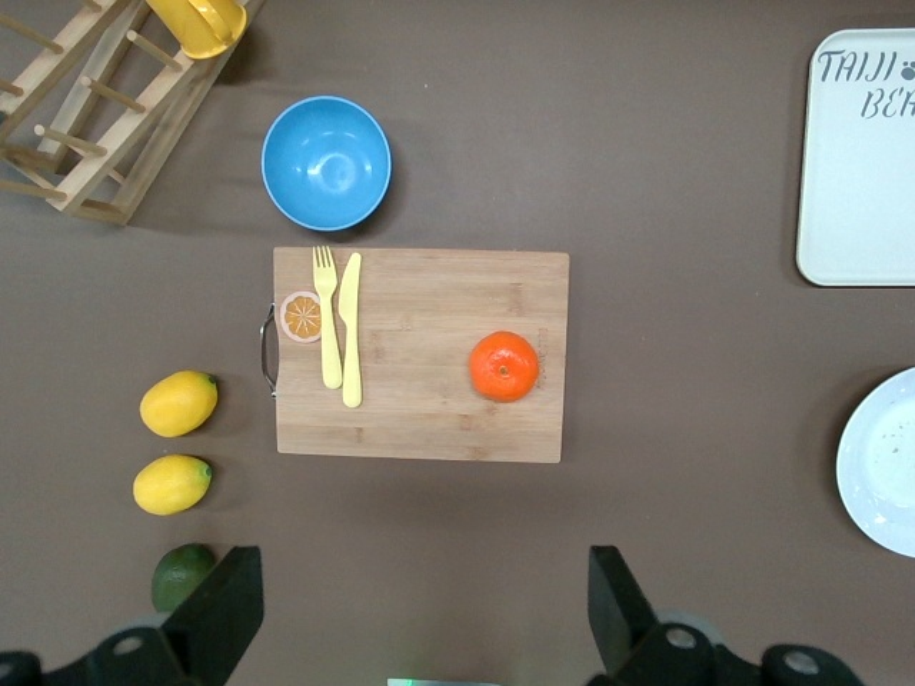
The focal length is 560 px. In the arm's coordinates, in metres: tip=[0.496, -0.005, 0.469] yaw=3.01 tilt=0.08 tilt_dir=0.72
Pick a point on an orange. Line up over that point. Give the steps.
Orange: pixel (503, 358)
Spot straight below the gripper: (474, 348)
Gap right in the image: about 0.030 m
Gap up in the image: about -0.007 m
Image right, in the arm's axes = (cos(yaw), sin(yaw)) = (cos(3.01), sin(3.01)) = (-0.991, 0.131)
Image up, in the arm's axes = (-sin(yaw), cos(yaw)) = (-0.131, -0.991)
Move = gap right * image right + gap up * image up = 0.030 * (-0.991, 0.131) + (-0.007) * (-0.131, -0.991) = (-0.029, 0.011) m
New position = tip + move = (0.496, -0.005) + (-0.029, 0.011) = (0.467, 0.006) m
Length of the move = sqrt((-0.029)^2 + 0.011^2) = 0.031 m
Lined up to begin with (within 0.02 m)? 0.031 >= 0.02, so no
